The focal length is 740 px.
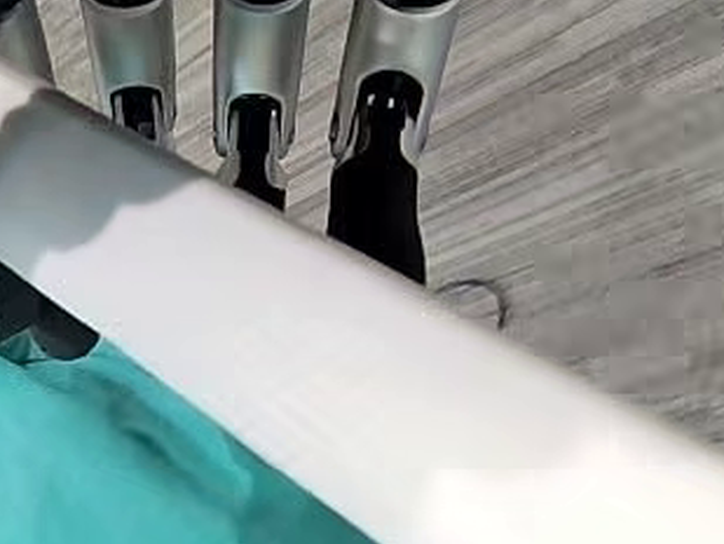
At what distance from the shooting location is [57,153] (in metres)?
0.086

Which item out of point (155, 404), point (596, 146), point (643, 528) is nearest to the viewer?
point (643, 528)

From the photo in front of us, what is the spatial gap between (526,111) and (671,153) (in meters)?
0.159

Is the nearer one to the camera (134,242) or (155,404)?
(134,242)

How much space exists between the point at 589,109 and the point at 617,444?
0.873m

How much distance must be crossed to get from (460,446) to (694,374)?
0.805 meters

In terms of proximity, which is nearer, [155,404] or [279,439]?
[279,439]

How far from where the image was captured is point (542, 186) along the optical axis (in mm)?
898

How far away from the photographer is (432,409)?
73 mm

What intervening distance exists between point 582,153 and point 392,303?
851 mm

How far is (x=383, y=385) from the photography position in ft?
0.243

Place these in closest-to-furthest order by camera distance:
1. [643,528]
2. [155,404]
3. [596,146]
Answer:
[643,528] < [155,404] < [596,146]

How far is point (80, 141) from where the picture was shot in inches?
3.40

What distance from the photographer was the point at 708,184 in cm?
83.8

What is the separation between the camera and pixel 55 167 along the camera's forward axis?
0.085 metres

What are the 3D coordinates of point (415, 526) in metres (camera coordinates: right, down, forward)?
(0.005, 0.024, 0.072)

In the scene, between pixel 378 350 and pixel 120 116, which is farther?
pixel 120 116

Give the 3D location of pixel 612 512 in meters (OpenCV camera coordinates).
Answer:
(0.021, 0.021, 0.068)

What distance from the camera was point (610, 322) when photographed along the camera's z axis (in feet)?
2.759

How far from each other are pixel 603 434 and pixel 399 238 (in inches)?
2.78

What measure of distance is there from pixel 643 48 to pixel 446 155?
0.225m

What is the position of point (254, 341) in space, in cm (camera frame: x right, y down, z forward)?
(-1.1, 0.7, 7.8)

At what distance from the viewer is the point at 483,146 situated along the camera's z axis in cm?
94.2
